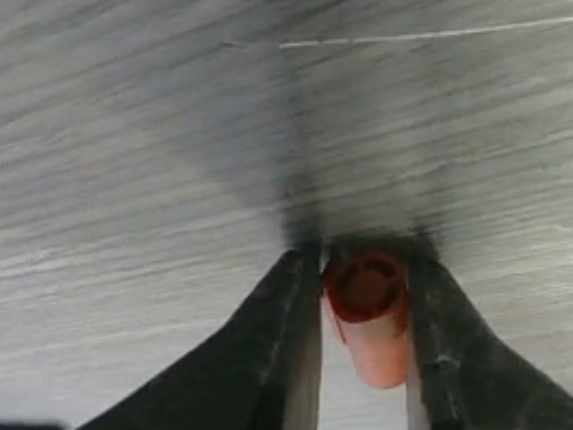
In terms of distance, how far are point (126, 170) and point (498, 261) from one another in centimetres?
5.9

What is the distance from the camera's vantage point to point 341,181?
4.94 inches

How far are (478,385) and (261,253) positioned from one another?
67 millimetres

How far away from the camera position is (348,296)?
13.2 cm

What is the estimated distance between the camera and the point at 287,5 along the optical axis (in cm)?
9.2

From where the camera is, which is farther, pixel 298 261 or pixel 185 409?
pixel 298 261

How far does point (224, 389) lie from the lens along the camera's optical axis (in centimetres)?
9.0

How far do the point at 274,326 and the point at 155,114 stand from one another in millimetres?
29

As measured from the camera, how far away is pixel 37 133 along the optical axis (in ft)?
0.397

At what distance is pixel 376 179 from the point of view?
12.4cm

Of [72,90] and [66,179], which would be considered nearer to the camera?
[72,90]

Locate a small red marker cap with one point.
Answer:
[370, 309]

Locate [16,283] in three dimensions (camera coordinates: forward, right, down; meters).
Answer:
(0.173, -0.048, 0.012)

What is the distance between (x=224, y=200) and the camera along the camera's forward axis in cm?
13.4

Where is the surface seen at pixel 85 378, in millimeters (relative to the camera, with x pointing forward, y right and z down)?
(232, -47, 39)

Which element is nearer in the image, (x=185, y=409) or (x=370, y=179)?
(x=185, y=409)

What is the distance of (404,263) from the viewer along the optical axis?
5.41 inches

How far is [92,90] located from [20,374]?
137 millimetres
